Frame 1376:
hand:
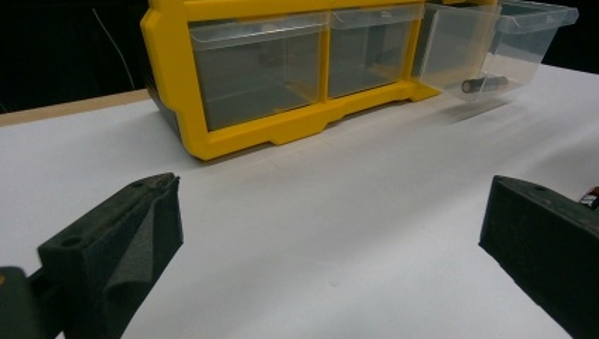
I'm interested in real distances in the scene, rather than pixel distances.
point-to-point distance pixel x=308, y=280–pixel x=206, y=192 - 10.4 cm
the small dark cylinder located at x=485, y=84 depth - 30.5 cm
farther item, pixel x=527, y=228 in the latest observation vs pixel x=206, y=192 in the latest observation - pixel x=206, y=192 in the latest observation
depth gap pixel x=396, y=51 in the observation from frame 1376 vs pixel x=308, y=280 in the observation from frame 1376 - 15.9 cm
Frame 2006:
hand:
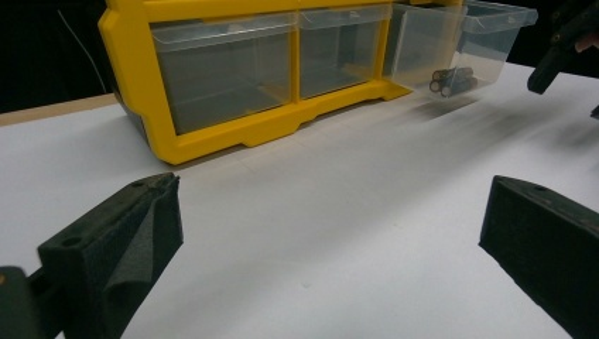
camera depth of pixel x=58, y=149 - 27.2 cm
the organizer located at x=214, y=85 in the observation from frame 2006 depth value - 23.4 cm
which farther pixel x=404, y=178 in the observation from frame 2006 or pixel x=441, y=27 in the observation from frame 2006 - pixel x=441, y=27 in the observation from frame 2006
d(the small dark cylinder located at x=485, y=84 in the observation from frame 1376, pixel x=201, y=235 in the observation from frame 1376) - 30.0 cm
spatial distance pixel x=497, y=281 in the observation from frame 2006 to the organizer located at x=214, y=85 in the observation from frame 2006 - 22.4 cm
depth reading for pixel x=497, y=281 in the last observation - 16.3 cm
